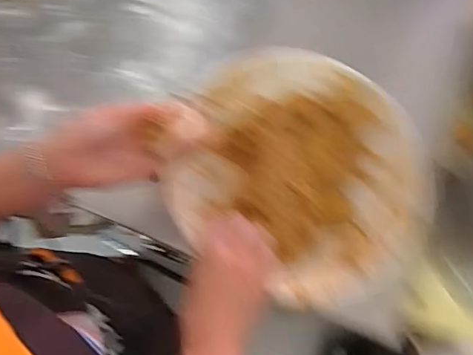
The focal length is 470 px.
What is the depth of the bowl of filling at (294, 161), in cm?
52.4
